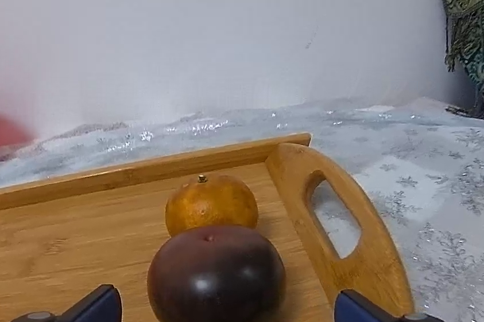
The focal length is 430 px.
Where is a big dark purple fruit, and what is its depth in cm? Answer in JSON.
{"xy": [216, 280], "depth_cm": 17.5}
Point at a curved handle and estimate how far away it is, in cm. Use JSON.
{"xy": [372, 270], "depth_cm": 19.4}
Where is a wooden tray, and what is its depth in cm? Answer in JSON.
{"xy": [41, 244], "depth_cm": 29.4}
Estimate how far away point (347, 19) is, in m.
0.601
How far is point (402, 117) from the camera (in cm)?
46.1
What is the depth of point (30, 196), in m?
0.350
